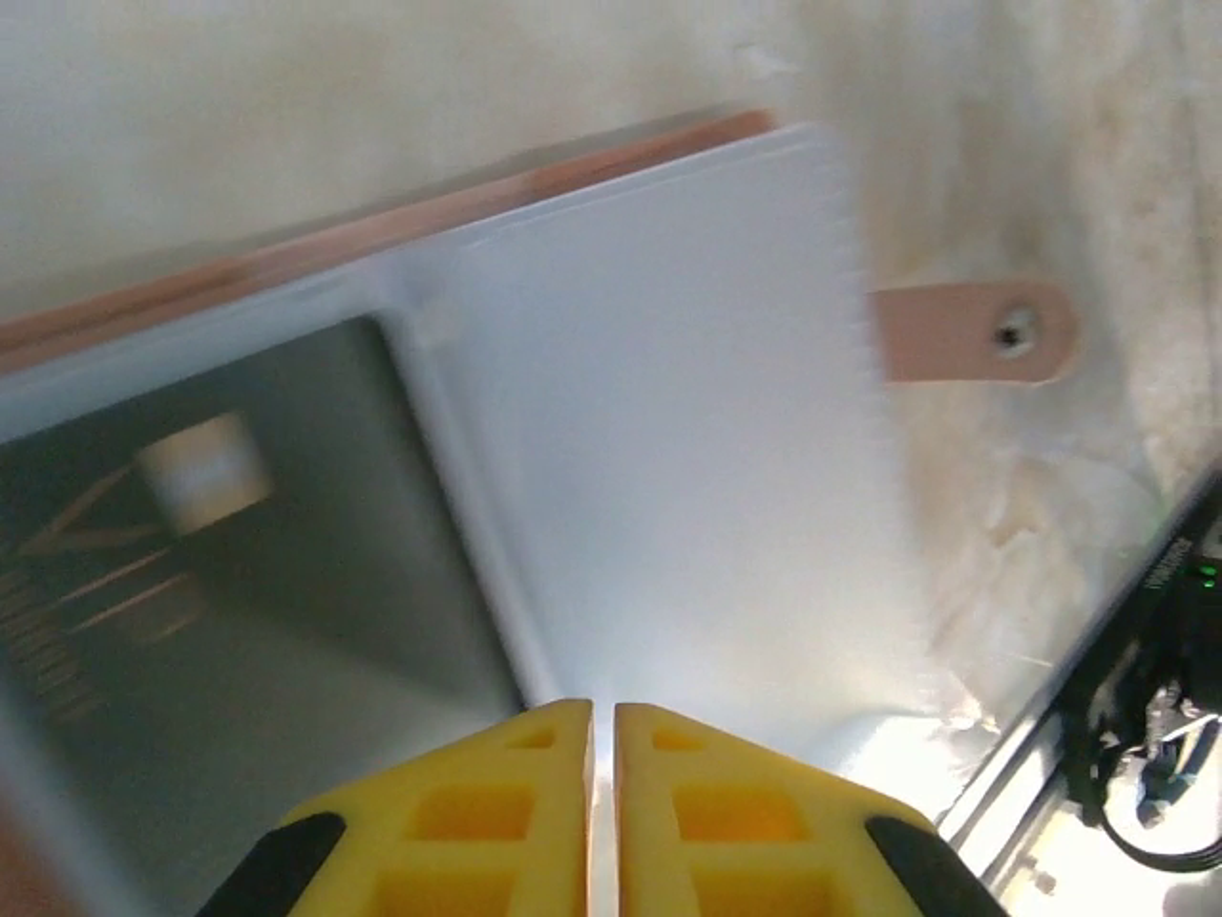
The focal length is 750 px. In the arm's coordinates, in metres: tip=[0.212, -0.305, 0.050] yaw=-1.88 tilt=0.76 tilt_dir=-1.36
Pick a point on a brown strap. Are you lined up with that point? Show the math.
Brown strap: pixel (974, 333)
Spot straight below the gripper: (472, 663)
Offset right in the image ≈ 0.097 m
Offset up in the image ≈ 0.055 m
Image right, in the arm's axes = (cos(yaw), sin(yaw)) = (cos(-1.88), sin(-1.88)) = (-0.304, -0.953)
Image up, in the arm's axes = (-sin(yaw), cos(yaw)) = (0.953, -0.304)
Move = offset right × image right + offset up × image up = 0.097 × (-0.304, -0.953) + 0.055 × (0.953, -0.304) = (0.023, -0.109) m
Target = tip + move = (0.212, -0.305) + (0.023, -0.109) = (0.235, -0.414) m
Distance to move = √(0.023² + (-0.109)²) = 0.111 m
Lined up (within 0.02 m)? 0.111 ≥ 0.02, so no
